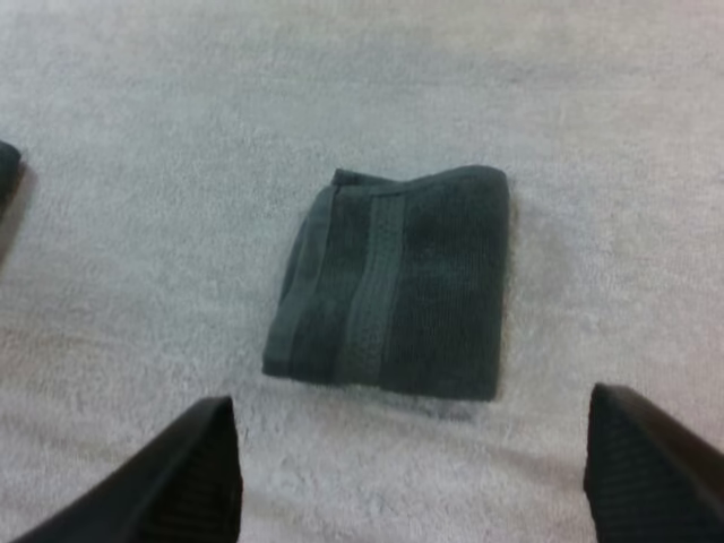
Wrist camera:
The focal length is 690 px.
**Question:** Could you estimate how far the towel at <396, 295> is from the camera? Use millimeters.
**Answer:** ~452 mm

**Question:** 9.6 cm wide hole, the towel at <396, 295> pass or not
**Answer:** no

